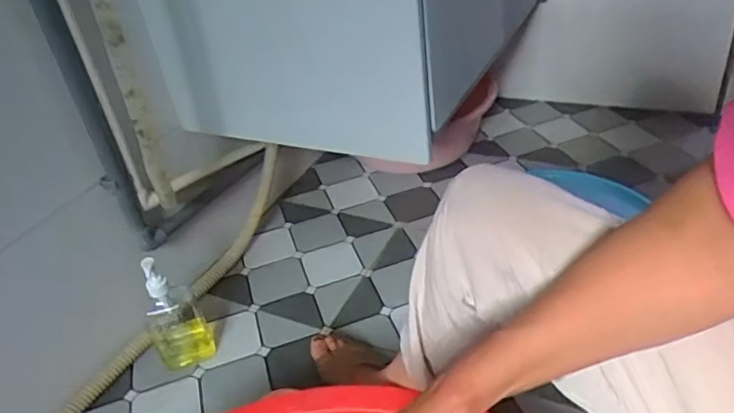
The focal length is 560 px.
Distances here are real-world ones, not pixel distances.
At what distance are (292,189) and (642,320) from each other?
1.031 metres

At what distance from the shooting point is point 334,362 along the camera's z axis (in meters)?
0.827

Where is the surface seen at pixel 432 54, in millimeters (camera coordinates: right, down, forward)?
(91, -214, 790)

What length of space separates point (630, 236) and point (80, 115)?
0.746 metres

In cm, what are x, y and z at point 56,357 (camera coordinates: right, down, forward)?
(-57.2, 27.9, 103.9)

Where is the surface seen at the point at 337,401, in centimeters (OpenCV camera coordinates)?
(-3.4, 22.9, 66.0)

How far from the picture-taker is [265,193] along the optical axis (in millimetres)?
1260

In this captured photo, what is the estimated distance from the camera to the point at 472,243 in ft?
1.509

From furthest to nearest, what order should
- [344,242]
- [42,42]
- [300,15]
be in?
[344,242] → [42,42] → [300,15]

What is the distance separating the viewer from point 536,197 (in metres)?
0.451

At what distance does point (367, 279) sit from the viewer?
102.3 centimetres

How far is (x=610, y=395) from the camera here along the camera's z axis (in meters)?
0.410

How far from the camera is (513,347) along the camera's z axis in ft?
1.229

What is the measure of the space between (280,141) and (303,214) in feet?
1.151

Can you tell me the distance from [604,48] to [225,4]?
45.11 inches

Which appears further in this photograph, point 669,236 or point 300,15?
point 300,15

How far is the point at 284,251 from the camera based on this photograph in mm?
1139

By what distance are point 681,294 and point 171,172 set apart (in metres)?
0.857

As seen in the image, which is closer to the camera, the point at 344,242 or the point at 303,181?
the point at 344,242

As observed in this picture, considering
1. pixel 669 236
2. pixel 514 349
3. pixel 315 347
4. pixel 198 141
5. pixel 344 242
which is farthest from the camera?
pixel 344 242

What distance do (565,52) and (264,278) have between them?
3.044 ft

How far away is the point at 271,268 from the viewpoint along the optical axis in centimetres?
109.8

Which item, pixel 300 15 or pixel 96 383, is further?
pixel 96 383
